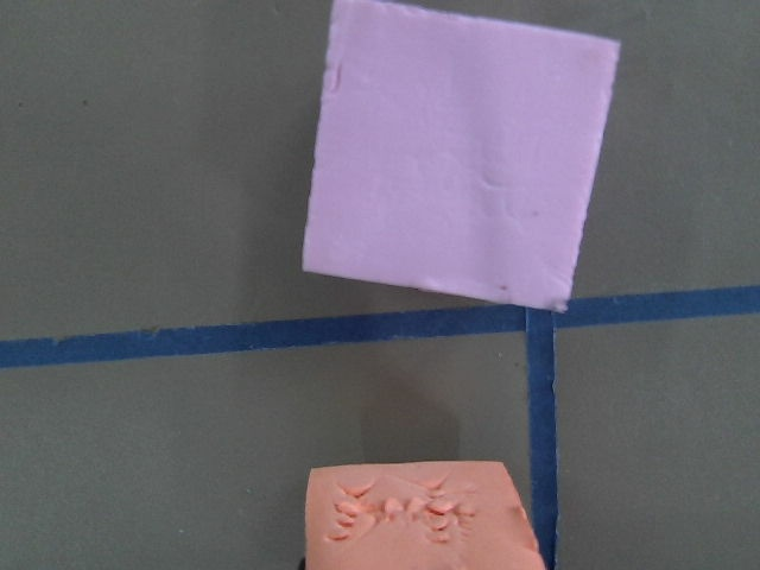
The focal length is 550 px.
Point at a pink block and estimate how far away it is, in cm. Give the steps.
Pixel: (463, 124)
Opposite edges: (319, 132), (593, 177)
Apparent size = sqrt((593 - 319)^2 + (177 - 132)^2) = 278 px
Real size: about 6.1 cm
Depth = focal length * real size / apparent size = 550 * 6.1 / 278 = 12.1 cm
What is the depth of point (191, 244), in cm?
18.2
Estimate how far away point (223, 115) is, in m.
0.176
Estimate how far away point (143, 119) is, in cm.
17.6
